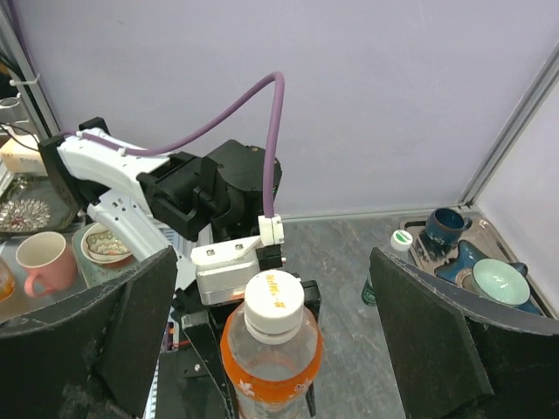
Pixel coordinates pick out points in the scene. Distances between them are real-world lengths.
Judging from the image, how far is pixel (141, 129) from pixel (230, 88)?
20.0 centimetres
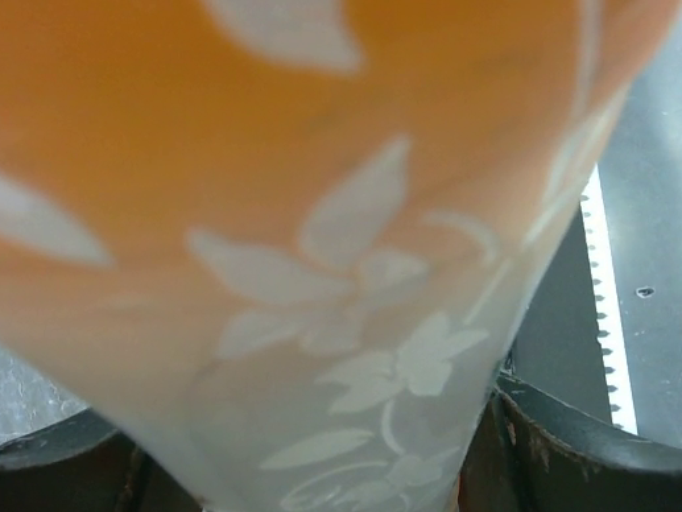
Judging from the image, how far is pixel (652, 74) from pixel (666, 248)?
12.0 centimetres
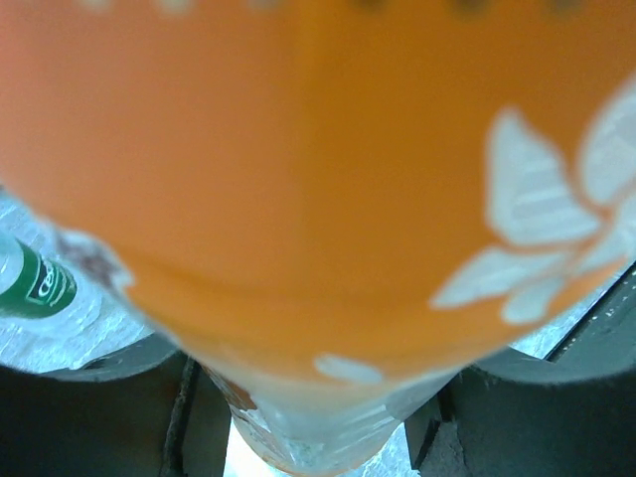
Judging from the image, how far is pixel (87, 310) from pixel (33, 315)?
8.0 centimetres
